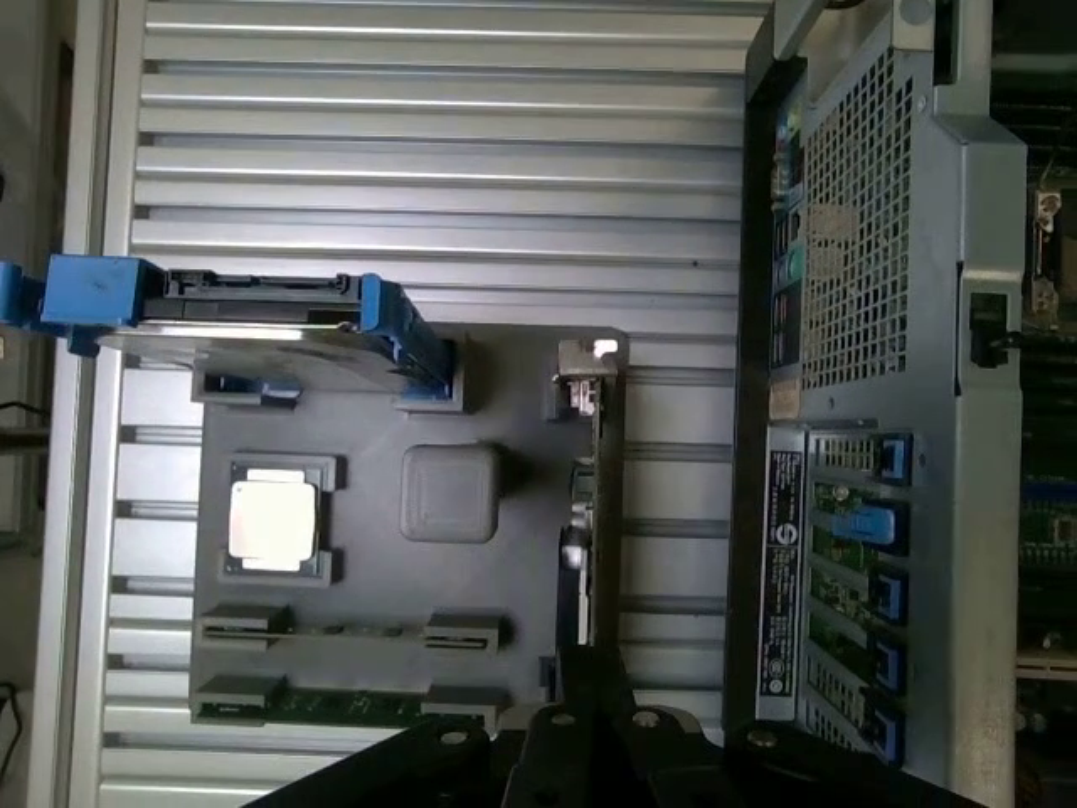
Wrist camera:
### Let me know the depth of the square silver processor chip at (x=271, y=512).
0.326 m

### Does a 0.02 m opening suffice to grasp the square silver processor chip at (x=271, y=512) across its width? Answer yes or no.
no

